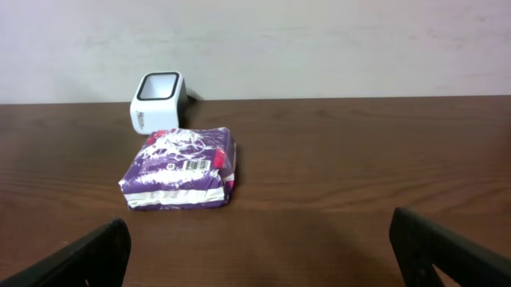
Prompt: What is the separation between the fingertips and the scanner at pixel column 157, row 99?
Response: 0.435m

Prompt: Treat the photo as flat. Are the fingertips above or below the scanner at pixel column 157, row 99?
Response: below

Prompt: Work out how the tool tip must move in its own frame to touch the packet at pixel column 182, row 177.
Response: 0.083m left, 0.090m down, 0.184m forward

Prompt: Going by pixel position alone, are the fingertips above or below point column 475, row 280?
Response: above

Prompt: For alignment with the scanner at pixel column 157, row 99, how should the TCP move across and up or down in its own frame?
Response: 0.178m left, 0.054m down

